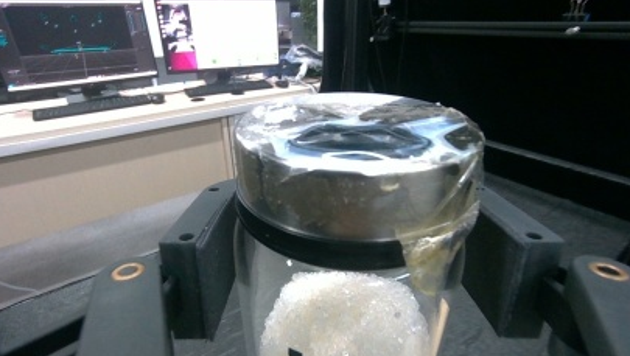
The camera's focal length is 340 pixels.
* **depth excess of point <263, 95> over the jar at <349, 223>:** 1.63 m
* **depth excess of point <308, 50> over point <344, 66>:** 0.59 m
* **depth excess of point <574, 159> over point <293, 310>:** 0.90 m
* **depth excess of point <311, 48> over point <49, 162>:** 0.83 m
